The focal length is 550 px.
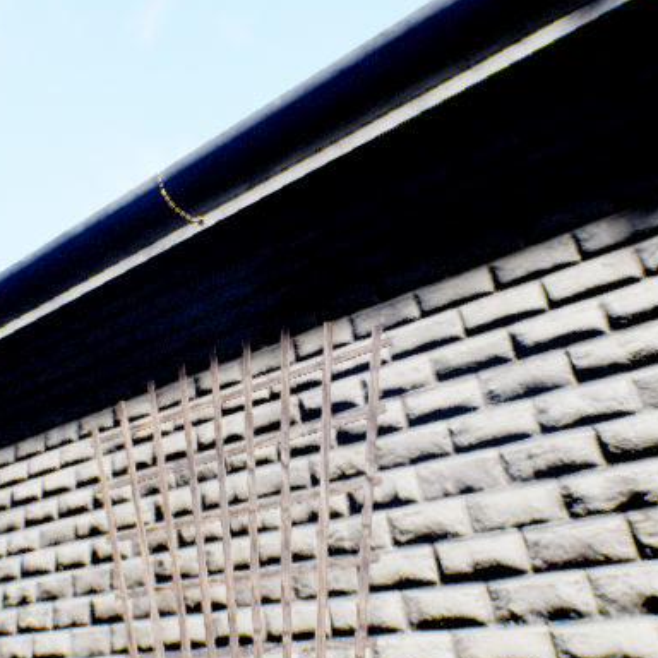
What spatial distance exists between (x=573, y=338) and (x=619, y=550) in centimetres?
58

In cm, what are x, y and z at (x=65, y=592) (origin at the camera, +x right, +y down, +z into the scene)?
(-117, 117, 232)

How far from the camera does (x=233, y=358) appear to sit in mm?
2265

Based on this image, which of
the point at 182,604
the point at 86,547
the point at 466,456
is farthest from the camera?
the point at 86,547

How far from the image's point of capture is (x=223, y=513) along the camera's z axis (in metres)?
2.02

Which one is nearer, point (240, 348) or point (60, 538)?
point (240, 348)

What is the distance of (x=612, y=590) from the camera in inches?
56.5

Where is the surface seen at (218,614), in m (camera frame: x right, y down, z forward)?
(-0.40, 1.03, 1.93)

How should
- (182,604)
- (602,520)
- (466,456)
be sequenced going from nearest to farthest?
(602,520)
(466,456)
(182,604)

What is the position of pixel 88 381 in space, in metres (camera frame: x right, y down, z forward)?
(-1.23, 0.27, 2.69)

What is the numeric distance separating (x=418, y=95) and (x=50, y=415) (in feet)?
7.61

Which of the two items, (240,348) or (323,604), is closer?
(323,604)

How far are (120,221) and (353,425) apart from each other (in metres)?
1.30

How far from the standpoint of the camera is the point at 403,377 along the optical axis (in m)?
1.88

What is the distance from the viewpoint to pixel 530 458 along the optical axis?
162 centimetres

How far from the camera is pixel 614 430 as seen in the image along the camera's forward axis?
154cm

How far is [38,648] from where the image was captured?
230cm

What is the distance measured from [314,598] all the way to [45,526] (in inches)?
59.4

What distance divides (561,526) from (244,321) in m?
1.37

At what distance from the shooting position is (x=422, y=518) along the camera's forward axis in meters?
1.71

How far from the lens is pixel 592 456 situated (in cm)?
155

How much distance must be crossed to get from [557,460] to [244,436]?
1.11m
